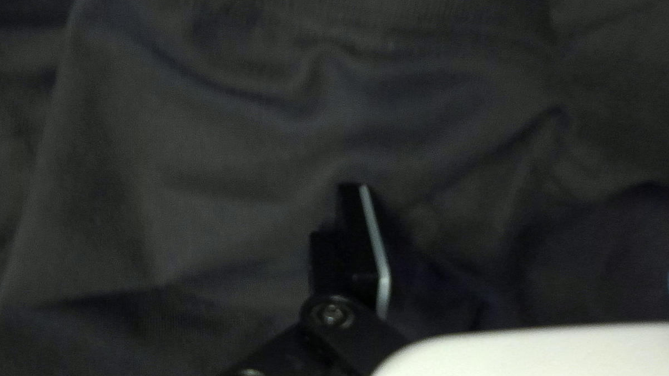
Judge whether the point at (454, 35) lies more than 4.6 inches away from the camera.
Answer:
Yep
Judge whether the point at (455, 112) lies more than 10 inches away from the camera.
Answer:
Nope
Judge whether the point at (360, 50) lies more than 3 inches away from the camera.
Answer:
Yep
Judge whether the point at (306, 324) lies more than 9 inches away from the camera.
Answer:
Nope
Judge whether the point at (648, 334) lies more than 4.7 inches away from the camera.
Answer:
Nope
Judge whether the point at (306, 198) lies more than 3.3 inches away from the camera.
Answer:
Yep
